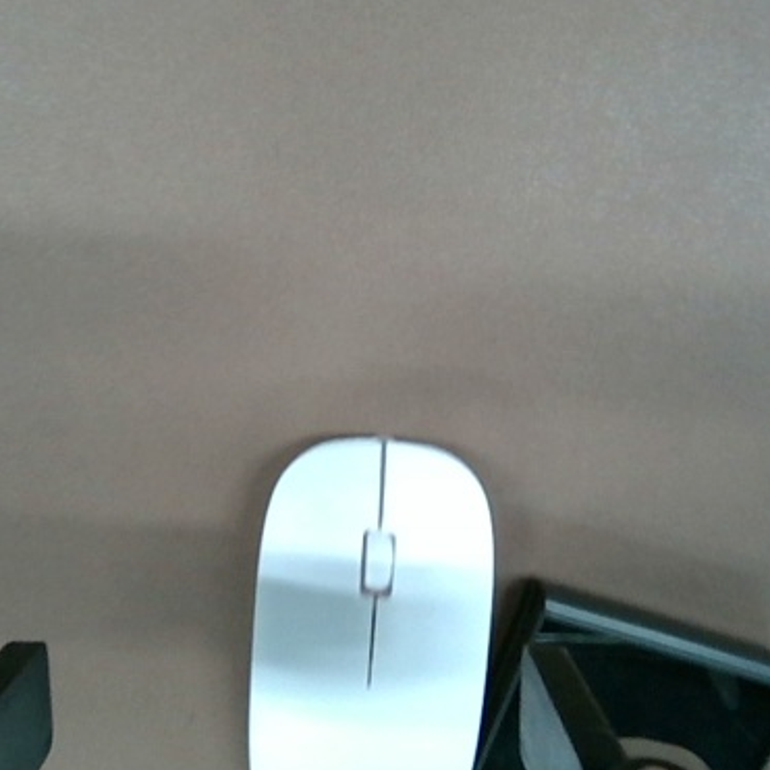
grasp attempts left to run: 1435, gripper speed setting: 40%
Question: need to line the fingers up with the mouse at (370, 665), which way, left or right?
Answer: Right.

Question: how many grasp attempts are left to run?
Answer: There are 1435 grasp attempts left to run.

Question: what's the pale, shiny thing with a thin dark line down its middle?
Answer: It's a computer mouse with a scroll wheel.

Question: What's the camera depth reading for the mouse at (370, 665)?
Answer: 0.189 m.

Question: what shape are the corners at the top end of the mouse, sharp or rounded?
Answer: Smoothly rounded

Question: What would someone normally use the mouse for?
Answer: It's for moving the pointer and clicking on a computer.

